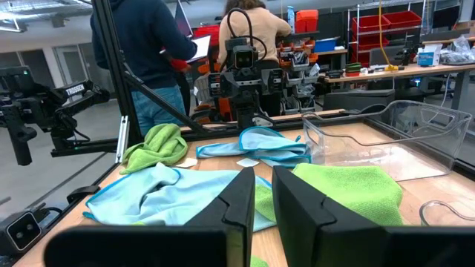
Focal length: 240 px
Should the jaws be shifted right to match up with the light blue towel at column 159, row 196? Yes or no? No.
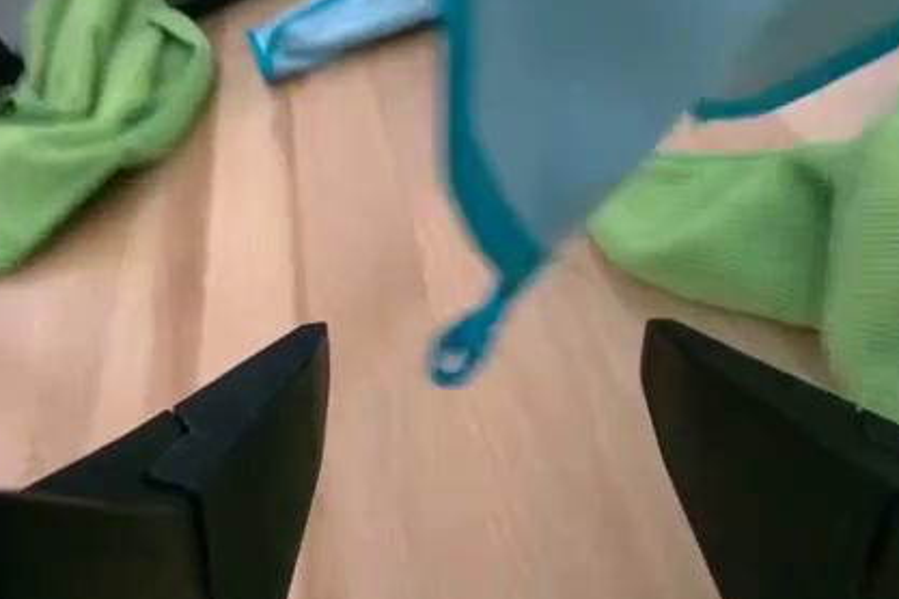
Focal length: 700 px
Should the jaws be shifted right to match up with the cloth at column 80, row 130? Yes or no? No.
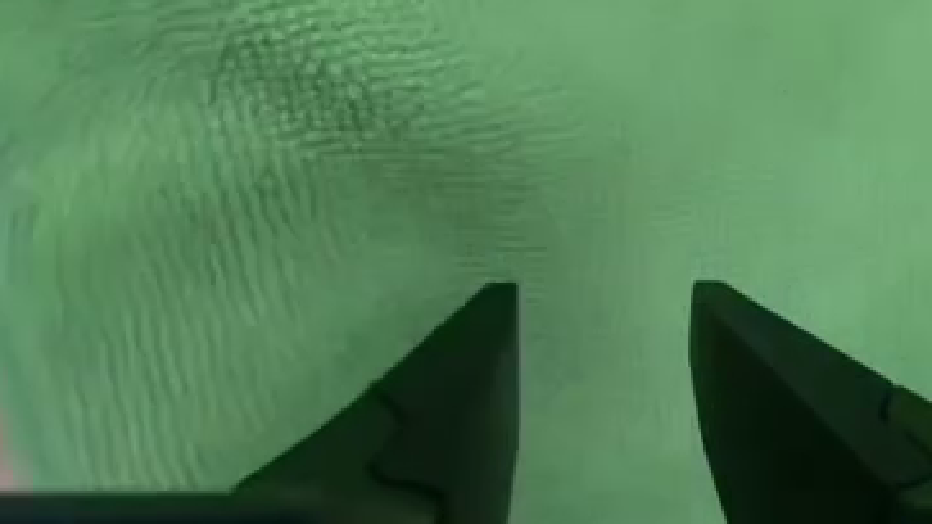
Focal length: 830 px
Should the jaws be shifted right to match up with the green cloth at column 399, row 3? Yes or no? No.
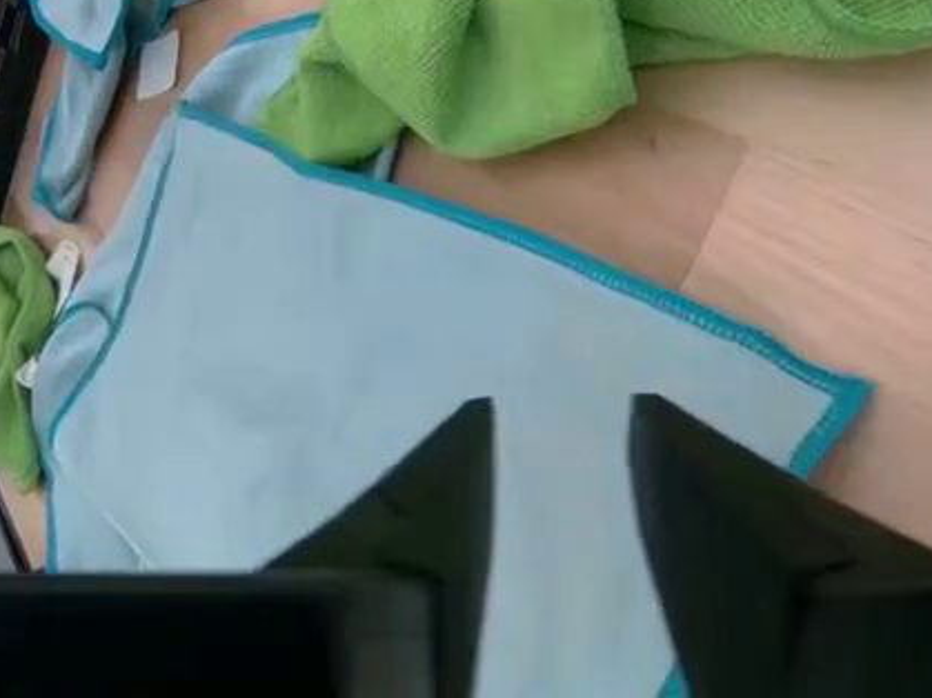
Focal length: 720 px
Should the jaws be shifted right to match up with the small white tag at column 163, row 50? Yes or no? No.
